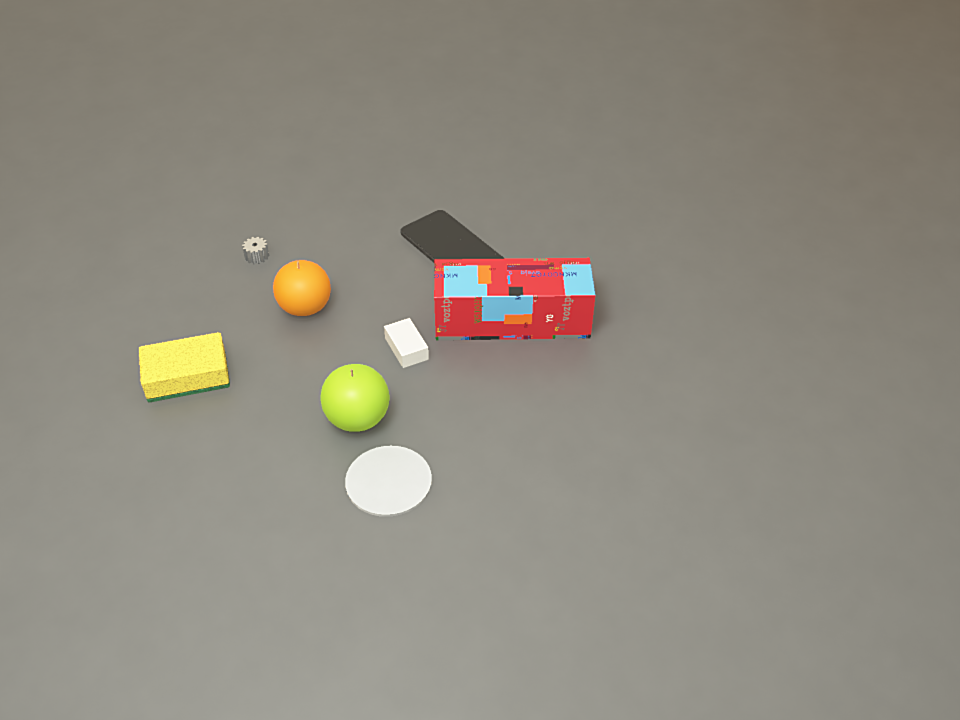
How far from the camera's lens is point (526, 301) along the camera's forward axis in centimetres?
124.6

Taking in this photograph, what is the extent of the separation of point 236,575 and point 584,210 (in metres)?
0.730

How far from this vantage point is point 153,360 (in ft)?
3.990

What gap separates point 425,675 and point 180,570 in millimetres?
282

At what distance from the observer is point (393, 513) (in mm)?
1102

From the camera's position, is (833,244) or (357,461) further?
(833,244)

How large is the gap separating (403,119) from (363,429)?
0.666m

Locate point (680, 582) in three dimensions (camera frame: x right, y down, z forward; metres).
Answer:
(0.205, 0.228, 1.048)

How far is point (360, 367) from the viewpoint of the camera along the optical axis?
1163mm

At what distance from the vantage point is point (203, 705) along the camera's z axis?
955 millimetres

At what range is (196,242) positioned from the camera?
1425 millimetres

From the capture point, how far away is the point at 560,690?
3.170 ft

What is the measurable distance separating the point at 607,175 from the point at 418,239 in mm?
321

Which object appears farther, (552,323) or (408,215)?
(408,215)

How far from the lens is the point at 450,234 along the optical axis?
1.426 metres

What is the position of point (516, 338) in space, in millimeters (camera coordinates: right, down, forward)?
(46, -27, 1291)
